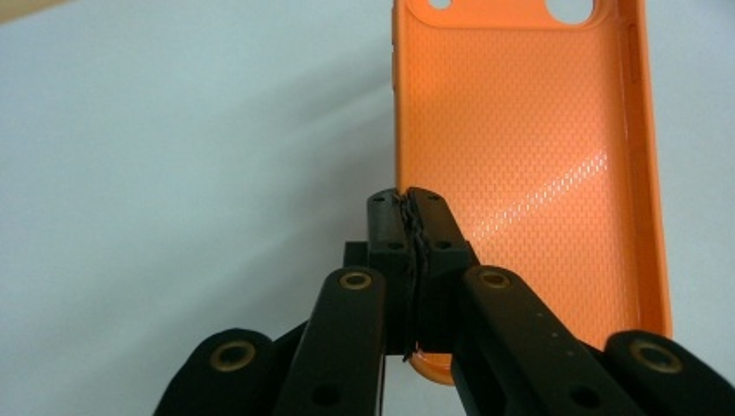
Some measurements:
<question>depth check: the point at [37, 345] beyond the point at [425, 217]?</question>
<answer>Yes</answer>
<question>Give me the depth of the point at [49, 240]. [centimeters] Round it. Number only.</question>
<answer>18</answer>
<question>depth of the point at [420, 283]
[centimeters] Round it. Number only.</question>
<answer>8</answer>
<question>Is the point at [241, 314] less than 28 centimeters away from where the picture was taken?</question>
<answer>Yes</answer>
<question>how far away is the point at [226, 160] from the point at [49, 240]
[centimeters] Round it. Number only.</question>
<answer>9</answer>
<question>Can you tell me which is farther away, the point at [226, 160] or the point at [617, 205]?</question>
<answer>point at [226, 160]</answer>
